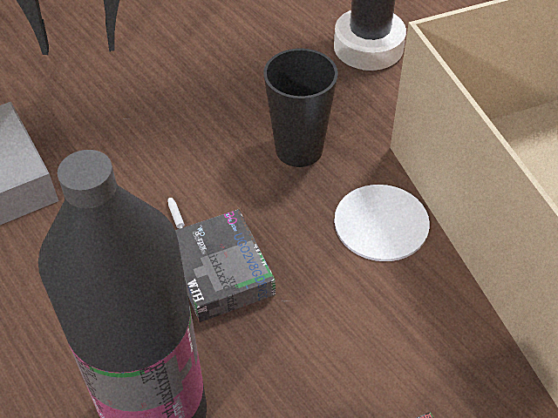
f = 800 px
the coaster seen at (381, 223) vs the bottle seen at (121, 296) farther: coaster
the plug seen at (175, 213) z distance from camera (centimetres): 81.3
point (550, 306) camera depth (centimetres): 65.1
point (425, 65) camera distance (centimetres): 74.1
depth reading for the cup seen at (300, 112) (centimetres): 78.7
